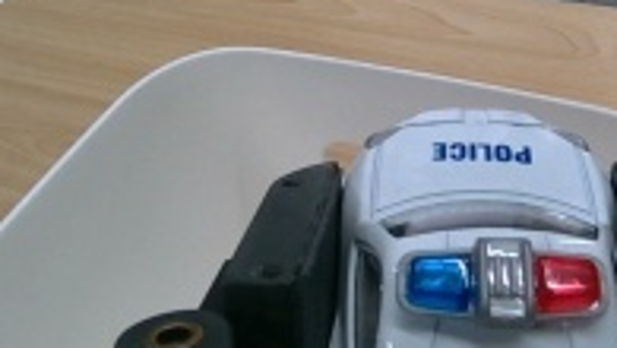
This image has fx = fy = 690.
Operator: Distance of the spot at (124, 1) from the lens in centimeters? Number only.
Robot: 54.4
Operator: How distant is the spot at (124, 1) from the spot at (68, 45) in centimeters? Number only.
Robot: 5.6
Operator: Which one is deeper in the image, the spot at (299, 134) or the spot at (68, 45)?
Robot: spot at (68, 45)
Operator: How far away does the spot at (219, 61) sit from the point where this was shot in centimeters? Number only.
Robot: 23.3
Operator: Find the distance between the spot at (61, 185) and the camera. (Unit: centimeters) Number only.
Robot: 21.4
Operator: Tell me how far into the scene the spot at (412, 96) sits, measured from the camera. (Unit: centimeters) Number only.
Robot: 21.1
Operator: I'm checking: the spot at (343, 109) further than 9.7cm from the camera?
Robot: yep
